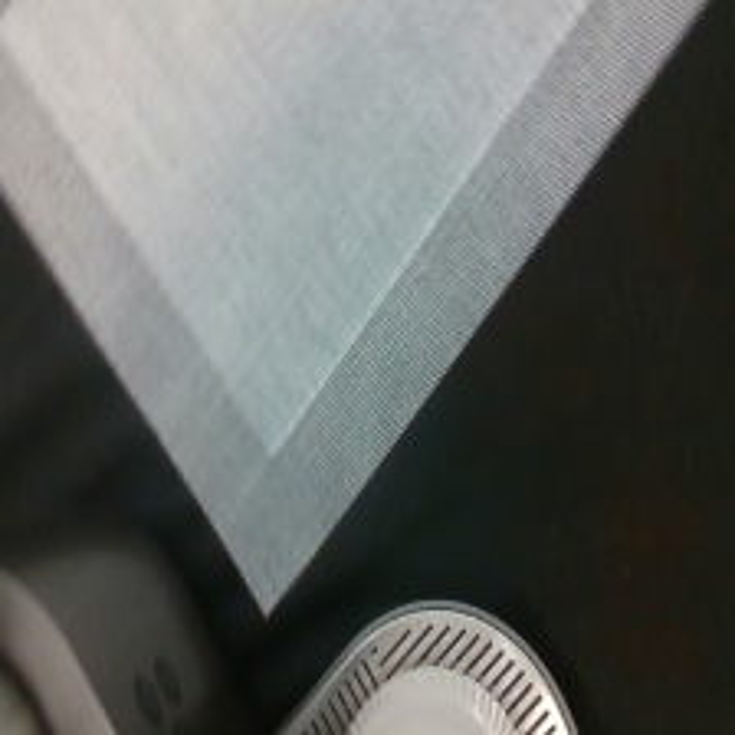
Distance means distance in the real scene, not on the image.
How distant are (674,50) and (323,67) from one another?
0.595ft

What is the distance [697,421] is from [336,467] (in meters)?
0.187

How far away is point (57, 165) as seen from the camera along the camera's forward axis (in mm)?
450

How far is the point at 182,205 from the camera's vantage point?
443mm

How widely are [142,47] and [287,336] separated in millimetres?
132

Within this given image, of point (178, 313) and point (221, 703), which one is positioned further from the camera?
point (178, 313)

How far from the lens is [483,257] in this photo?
42.6 cm

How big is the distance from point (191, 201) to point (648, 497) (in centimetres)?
26.4

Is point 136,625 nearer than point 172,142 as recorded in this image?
Yes

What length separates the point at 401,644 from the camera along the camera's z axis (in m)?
0.406

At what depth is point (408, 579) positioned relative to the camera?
429 millimetres

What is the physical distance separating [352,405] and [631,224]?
158 mm

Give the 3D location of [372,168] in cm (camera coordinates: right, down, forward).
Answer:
(-0.4, -7.1, 43.2)

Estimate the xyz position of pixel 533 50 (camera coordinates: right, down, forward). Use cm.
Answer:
(8.0, -11.1, 42.2)

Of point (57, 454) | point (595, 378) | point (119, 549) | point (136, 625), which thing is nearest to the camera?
point (136, 625)

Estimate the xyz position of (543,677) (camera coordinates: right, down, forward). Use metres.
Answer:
(0.081, 0.102, 0.400)

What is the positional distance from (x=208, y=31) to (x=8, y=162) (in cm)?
12.3

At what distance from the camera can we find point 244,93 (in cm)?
43.9

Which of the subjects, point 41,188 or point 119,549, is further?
point 41,188

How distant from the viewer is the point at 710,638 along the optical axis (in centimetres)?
41.5

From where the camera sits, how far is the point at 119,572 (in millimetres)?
378

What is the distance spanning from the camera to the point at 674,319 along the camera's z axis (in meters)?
0.416

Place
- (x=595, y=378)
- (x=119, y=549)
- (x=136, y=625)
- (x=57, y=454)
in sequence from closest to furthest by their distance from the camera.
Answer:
(x=136, y=625), (x=119, y=549), (x=595, y=378), (x=57, y=454)
